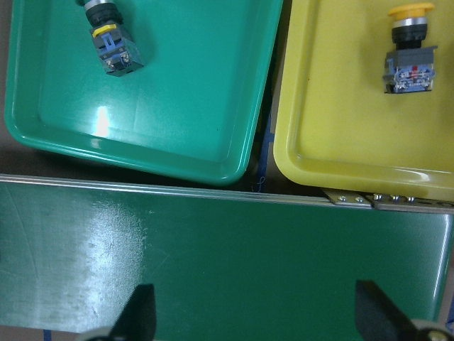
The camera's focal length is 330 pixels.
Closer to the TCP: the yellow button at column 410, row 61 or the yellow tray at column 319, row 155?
The yellow tray
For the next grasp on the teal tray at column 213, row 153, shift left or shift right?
Left
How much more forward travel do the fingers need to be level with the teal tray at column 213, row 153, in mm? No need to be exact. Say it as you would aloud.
One hundred ninety-nine millimetres
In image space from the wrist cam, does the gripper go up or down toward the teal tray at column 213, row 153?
Up
